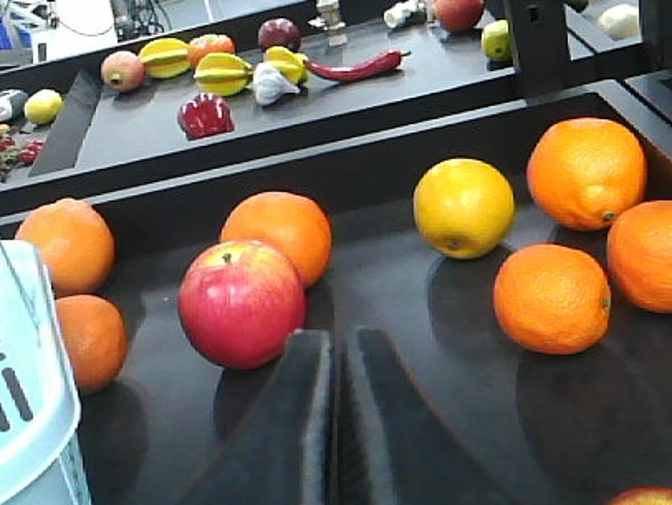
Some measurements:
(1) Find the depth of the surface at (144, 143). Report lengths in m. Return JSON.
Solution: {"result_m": 1.229}
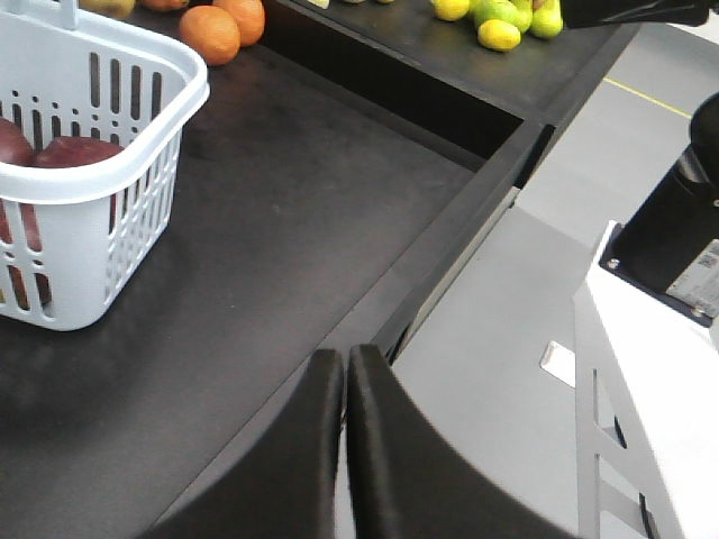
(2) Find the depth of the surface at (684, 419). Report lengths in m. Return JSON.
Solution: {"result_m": 0.367}
